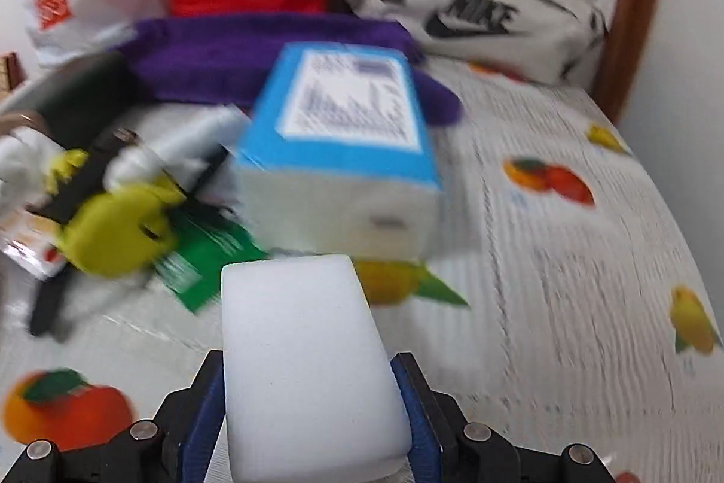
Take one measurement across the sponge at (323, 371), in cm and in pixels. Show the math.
Actual size ≈ 4.8 cm
Edges: (225, 384), (390, 363)
Size in the image = √((390 − 225)² + (384 − 363)²) = 166 px
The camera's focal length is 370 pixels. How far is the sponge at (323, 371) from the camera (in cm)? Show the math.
Distance from the camera = focal length × actual size ÷ size in the image = 370 × 4.8 ÷ 166 = 10.7 cm
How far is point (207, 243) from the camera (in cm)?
18.6
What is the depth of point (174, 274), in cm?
17.4
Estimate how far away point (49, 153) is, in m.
0.20
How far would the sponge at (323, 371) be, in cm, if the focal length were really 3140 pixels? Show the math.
Distance from the camera = focal length × actual size ÷ size in the image = 3140 × 4.8 ÷ 166 = 90.8 cm
